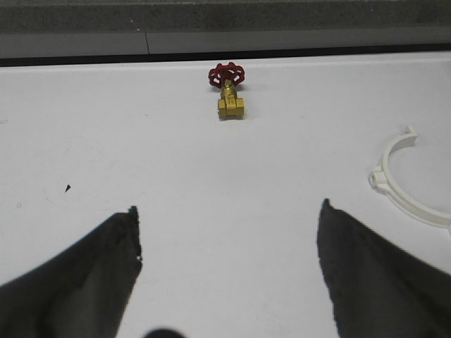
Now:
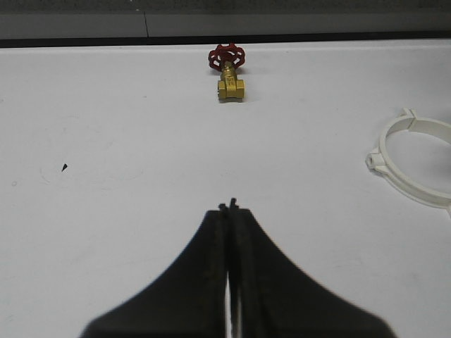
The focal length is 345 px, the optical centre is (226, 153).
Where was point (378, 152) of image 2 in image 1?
[381, 170]
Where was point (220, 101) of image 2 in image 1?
[220, 119]
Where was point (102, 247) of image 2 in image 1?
hidden
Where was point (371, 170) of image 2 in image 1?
[373, 187]
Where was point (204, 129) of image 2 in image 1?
[205, 147]
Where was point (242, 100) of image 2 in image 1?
[242, 117]
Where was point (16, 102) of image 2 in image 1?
[19, 123]
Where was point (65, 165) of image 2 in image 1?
[69, 186]
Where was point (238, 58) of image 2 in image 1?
[238, 76]
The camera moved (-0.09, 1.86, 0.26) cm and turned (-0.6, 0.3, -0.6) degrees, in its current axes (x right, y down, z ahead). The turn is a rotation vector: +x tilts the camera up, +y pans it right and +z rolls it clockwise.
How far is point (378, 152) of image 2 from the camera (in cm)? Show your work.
In image 1: (381, 170)
Lens distortion: small
Without the rotation = (381, 170) rotated by (0.6, -0.3, 0.6) degrees = (379, 168)
Shift in y = 168 - 152 = 16 px
Pixels from centre = 168 - 153 = 15 px
Depth = (focal length * move down - pixels from centre * move ahead) / shift = (345 * 1.86 - 15 * 0.26) / 16 = (641.7 - 3.9) / 16 = 637.8 / 16 = 39.9 cm
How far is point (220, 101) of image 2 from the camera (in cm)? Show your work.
In image 1: (220, 119)
Lens distortion: small
Without the rotation = (220, 119) rotated by (0.6, -0.3, 0.6) degrees = (219, 115)
Shift in y = 115 - 101 = 14 px
Pixels from centre = 115 - 153 = -38 px
Depth = (focal length * move down - pixels from centre * move ahead) / shift = (345 * 1.86 - (-38) * 0.26) / 14 = (641.7 - (-9.88)) / 14 = 651.58 / 14 = 46.5 cm
